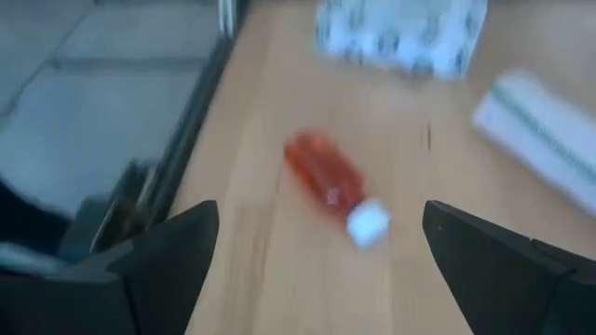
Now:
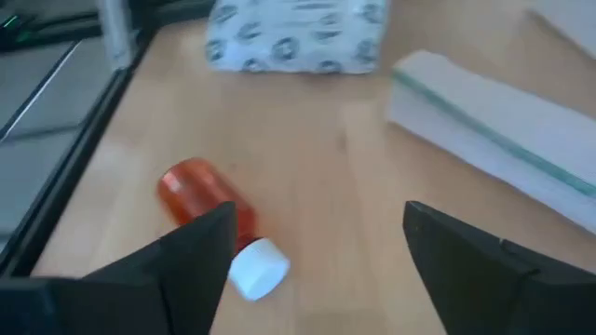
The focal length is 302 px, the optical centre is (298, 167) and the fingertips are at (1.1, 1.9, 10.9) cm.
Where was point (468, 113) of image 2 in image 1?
[556, 136]
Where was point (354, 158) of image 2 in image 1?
[440, 152]
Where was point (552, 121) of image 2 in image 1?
out of view
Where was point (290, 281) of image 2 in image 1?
[387, 236]
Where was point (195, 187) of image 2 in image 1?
[319, 158]
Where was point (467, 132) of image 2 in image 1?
[552, 152]
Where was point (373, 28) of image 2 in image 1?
[470, 40]
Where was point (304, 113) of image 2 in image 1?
[397, 106]
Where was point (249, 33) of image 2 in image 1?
[354, 24]
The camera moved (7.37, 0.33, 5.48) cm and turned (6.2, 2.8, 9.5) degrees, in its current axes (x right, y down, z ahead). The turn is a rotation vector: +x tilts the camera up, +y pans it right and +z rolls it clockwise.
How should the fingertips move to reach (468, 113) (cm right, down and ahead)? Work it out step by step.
Match in image 1: (556, 136)
Lens distortion: small
With the camera's turn undone = (556, 136) rotated by (-6.2, -2.8, -9.5) degrees = (523, 130)
Parallax in x = 523 - 468 = 55 px
Pixels from centre = 523 - 298 = 225 px
Depth = (focal length · move right - pixels from centre · move ahead) / parallax = (302 · 7.37 - 225 · 5.48) / 55 = (2225.74 - 1233) / 55 = 992.74 / 55 = 18.0 cm
Right of the camera ≈ 10.3 cm
Down from the camera ≈ -3.3 cm
From the fingertips = (right, down, depth) - fingertips = (10.3, -3.3, 18.0) - (1.1, 1.9, 10.9) = (9.2, -5.2, 7.1) cm
If I closed now, would that point be between the fingertips? no
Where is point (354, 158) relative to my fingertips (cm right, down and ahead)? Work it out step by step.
Match in image 1: (440, 152)
Lens distortion: small
With the camera's turn undone = (440, 152) rotated by (-6.2, -2.8, -9.5) degrees = (420, 163)
Parallax in x = 420 - 354 = 66 px
Pixels from centre = 420 - 298 = 122 px
Depth = (focal length · move right - pixels from centre · move ahead) / parallax = (302 · 7.37 - 122 · 5.48) / 66 = (2225.74 - 668.56) / 66 = 1557.18 / 66 = 23.6 cm
Right of the camera = (x - centre x) · depth / focal length = (354 - 298) · 23.6 / 302 = 4.4 cm
Down from the camera = (y - centre y) · depth / focal length = (158 - 167) · 23.6 / 302 = -0.7 cm
From the fingertips = (right, down, depth) - fingertips = (4.4, -0.7, 23.6) - (1.1, 1.9, 10.9) = (3.3, -2.6, 12.7) cm
If I closed now, would that point be between the fingertips? no
